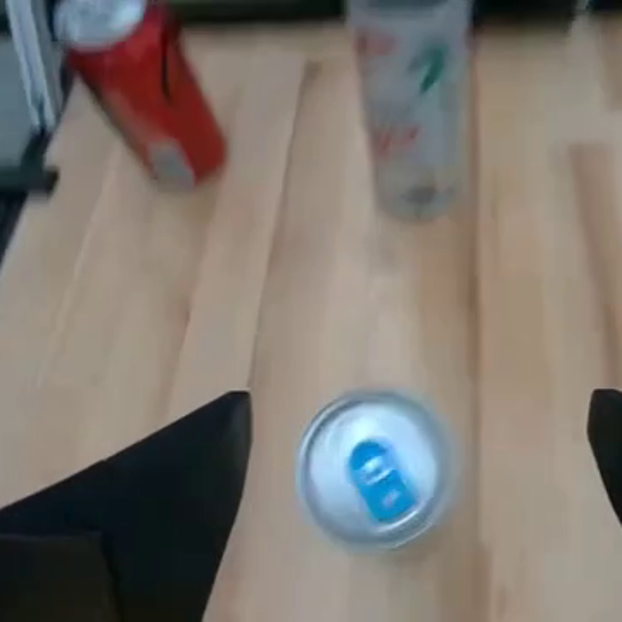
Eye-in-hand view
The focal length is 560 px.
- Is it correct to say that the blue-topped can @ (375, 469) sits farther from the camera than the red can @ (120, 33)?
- No.
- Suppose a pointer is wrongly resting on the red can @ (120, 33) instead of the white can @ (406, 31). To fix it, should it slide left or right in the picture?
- Right.
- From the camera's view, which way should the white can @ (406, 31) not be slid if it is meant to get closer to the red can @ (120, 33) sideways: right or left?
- Right.
